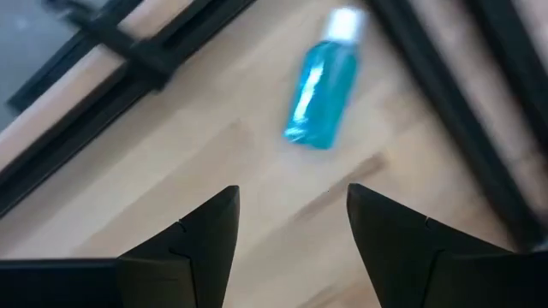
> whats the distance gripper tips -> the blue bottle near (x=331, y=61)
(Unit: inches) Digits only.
4.4
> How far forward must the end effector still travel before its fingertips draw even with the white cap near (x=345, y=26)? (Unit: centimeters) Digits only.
10.0
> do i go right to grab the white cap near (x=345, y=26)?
Yes
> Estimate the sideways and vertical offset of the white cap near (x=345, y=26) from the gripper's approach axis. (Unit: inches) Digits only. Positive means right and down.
(1.4, -2.7)
